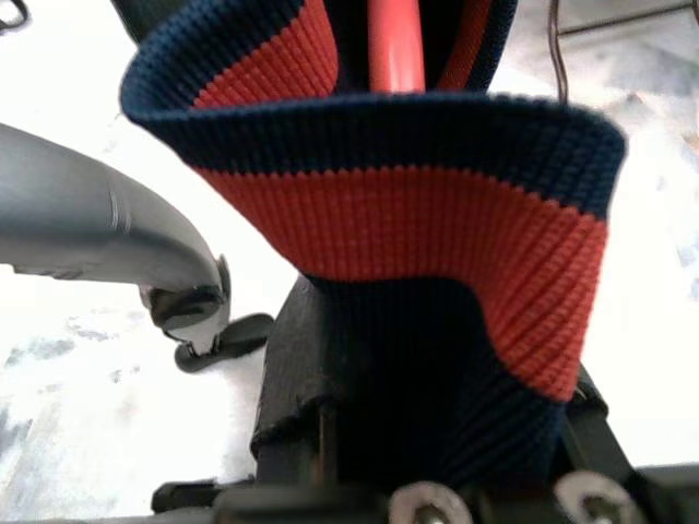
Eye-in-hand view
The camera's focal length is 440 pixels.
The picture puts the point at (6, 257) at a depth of 10.8 in.
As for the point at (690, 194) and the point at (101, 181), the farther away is the point at (690, 194).
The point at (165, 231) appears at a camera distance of 14.6 in.
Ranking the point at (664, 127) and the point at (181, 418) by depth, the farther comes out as the point at (664, 127).
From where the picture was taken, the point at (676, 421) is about 30.5 in away.
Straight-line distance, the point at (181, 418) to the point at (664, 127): 48.1 in.
